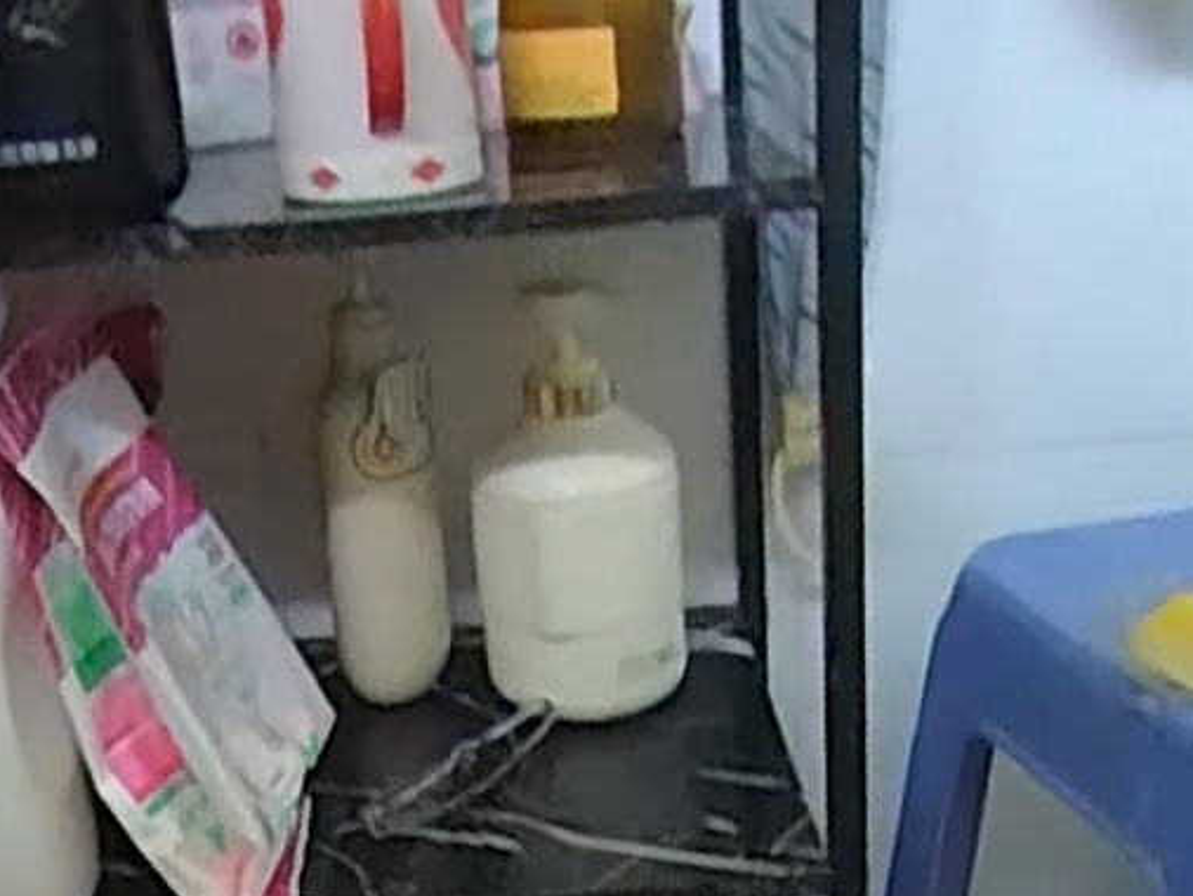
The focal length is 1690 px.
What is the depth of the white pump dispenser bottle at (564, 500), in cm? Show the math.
Endpoints: (559, 279), (592, 721)
Actual size ≈ 21.9 cm
Size in pixels = sqrt((592 - 559)^2 + (721 - 279)^2) = 443 px
Distance from the camera = focal length * actual size / size in pixels = 1690 * 21.9 / 443 = 83.5 cm
